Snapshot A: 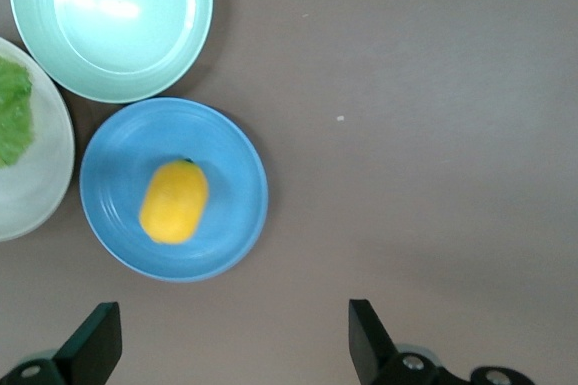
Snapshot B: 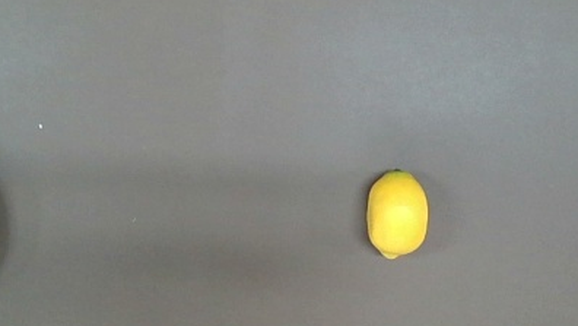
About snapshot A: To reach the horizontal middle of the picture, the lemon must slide right.
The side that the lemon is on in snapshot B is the right.
